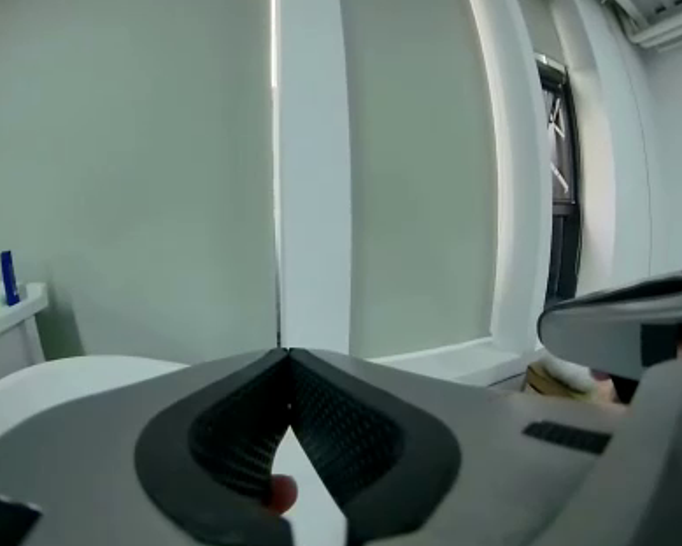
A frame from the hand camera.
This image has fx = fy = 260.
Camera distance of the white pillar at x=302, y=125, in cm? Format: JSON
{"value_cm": 69.8}
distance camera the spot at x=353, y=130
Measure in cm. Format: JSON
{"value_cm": 87.9}
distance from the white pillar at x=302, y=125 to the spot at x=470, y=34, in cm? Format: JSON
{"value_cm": 106.2}
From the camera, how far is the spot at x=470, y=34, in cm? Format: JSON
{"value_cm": 94.0}
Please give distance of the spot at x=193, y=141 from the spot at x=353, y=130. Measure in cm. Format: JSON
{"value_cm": 57.1}
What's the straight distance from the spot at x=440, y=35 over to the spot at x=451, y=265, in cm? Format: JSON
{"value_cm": 102.5}
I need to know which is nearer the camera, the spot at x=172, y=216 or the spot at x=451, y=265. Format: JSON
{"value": "spot at x=172, y=216"}
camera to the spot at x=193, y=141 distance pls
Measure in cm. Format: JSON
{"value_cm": 72.2}
